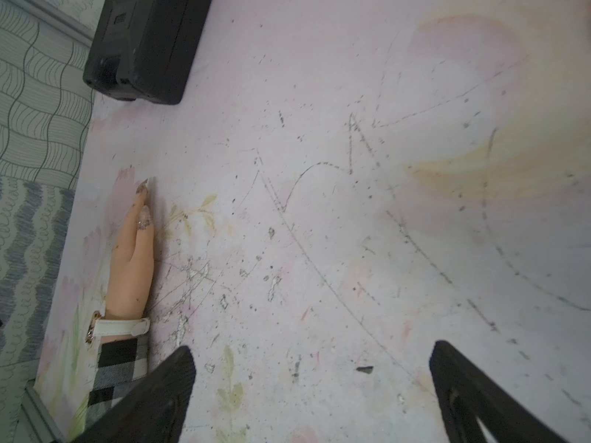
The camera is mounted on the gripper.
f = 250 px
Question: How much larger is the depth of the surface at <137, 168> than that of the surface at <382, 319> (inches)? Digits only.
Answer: 10.0

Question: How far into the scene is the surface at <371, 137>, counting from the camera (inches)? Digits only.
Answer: 7.7

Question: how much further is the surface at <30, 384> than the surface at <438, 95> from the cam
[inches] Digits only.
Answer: 15.8

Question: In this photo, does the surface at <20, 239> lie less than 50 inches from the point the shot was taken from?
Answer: yes

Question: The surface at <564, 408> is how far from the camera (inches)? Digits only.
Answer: 4.6

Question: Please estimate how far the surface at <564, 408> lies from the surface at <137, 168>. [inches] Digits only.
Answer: 20.8

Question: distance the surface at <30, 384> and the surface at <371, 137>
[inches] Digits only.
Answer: 32.6

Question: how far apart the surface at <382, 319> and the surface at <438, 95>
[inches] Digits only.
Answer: 6.1

